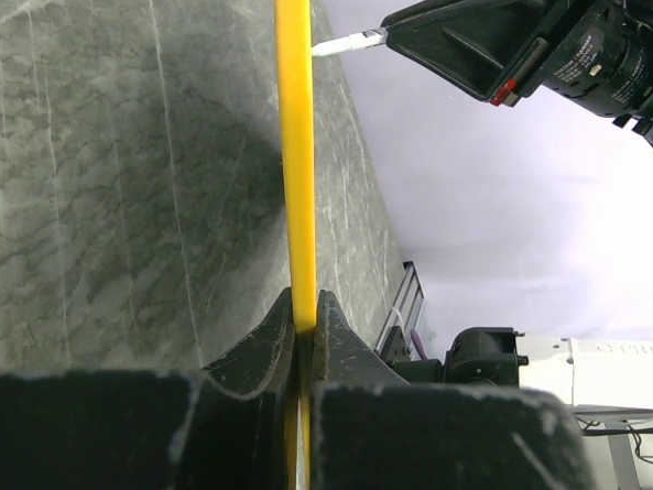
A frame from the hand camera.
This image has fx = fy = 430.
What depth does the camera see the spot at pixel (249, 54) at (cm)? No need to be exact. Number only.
38
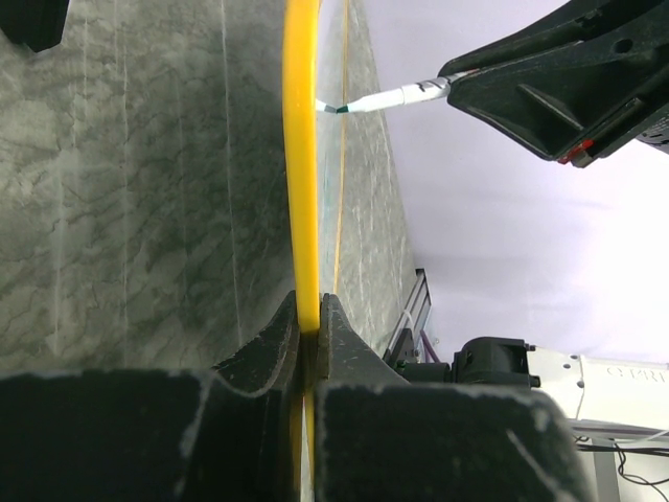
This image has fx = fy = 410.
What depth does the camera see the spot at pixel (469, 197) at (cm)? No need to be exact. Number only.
67
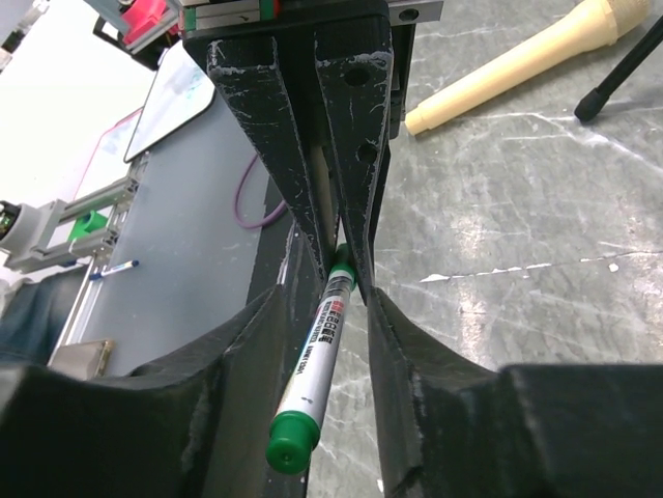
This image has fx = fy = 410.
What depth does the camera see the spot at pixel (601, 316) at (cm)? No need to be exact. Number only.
29
